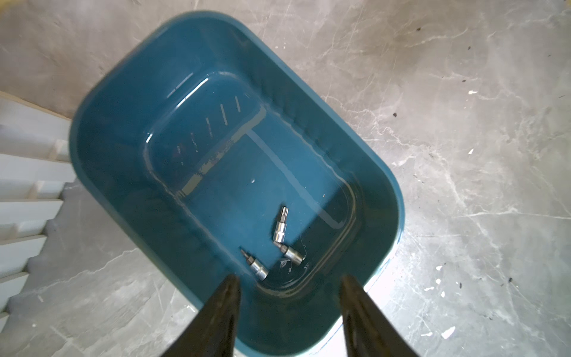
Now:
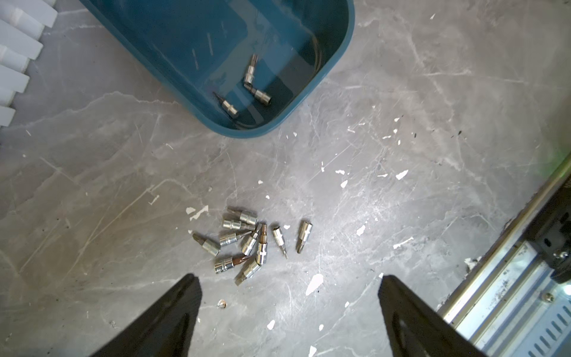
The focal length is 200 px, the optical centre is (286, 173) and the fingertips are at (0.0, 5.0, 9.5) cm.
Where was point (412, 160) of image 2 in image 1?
[459, 315]
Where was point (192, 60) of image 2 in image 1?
[217, 205]
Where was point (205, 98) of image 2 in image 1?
[230, 256]
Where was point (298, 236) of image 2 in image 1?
out of view
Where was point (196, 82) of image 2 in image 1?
[219, 235]
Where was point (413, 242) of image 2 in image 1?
out of view
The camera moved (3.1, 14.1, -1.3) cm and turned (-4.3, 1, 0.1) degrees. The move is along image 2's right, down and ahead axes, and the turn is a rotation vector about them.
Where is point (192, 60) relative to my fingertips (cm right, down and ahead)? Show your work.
Match in image 1: (217, 205)
Lens distortion: small
With the camera's turn undone = (217, 205) rotated by (4.3, -1, -0.1) degrees = (214, 190)
Shift in y = 190 - 60 = 130 px
Pixels from centre = 190 - 173 = 17 px
Depth = (focal length * move down - pixels from centre * move ahead) / shift = (200 * 14.1 - 17 * (-1.3)) / 130 = (2820 - (-22.1)) / 130 = 2842.1 / 130 = 21.9 cm
Right of the camera ≈ -10.3 cm
Down from the camera ≈ -11.6 cm
From the fingertips = (right, down, depth) - fingertips = (-10.3, -11.6, 21.9) - (0.0, 5.0, 9.5) = (-10.3, -16.6, 12.4) cm
Between the fingers? no
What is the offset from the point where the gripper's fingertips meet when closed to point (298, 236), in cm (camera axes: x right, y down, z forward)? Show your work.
Match in image 1: out of view, so can't triangulate
Estimated depth ≈ 22.8 cm
Right of the camera ≈ 1.3 cm
Down from the camera ≈ 6.7 cm
From the fingertips = (right, down, depth) - fingertips = (1.3, 6.7, 22.8) - (0.0, 5.0, 9.5) = (1.3, 1.7, 13.3) cm
Between the fingers? no
